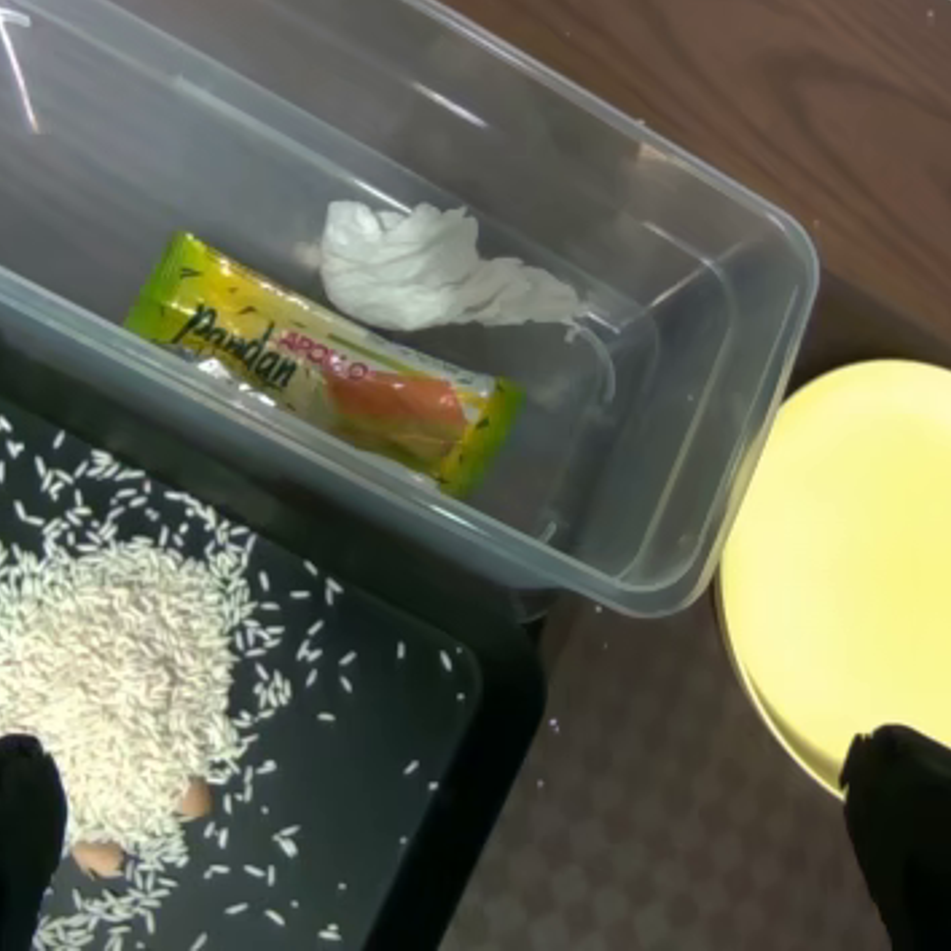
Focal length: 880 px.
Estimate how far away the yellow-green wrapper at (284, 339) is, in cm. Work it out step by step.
Physical size ~ 13.4 cm
Endpoints: (153, 274), (499, 447)
Apparent size = sqrt((499 - 153)**2 + (447 - 274)**2) = 387 px
Distance = focal length * physical size / apparent size = 880 * 13.4 / 387 = 30.5 cm
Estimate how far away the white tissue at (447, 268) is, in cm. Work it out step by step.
Physical size ~ 8.3 cm
Endpoints: (320, 263), (545, 272)
Apparent size = sqrt((545 - 320)**2 + (272 - 263)**2) = 225 px
Distance = focal length * physical size / apparent size = 880 * 8.3 / 225 = 32.5 cm
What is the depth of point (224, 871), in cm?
28.3
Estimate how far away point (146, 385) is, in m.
0.234
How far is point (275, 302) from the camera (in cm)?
30.2
